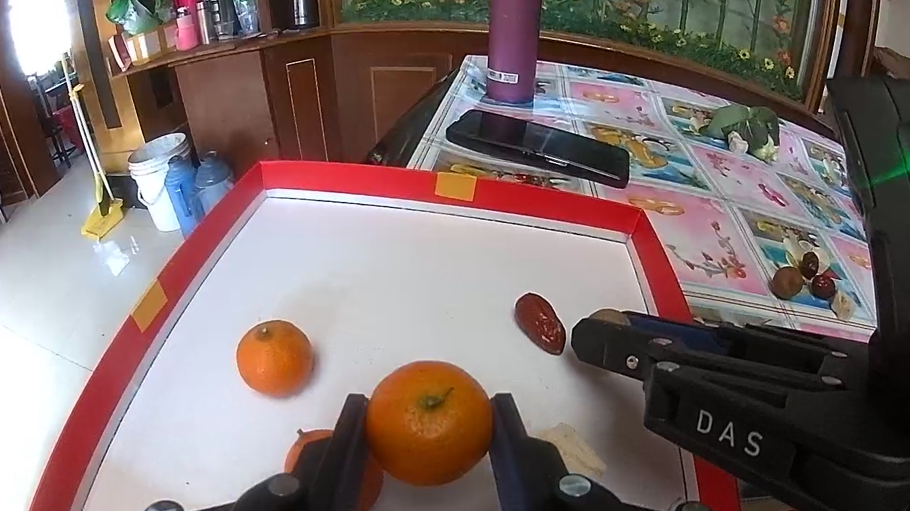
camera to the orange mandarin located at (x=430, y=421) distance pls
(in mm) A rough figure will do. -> 99
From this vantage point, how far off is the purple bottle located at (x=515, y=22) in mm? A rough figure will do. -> 407
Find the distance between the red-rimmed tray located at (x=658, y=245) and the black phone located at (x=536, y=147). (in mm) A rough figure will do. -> 168
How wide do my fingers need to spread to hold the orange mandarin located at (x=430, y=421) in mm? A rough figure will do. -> 33
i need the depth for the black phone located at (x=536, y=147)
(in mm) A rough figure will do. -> 345
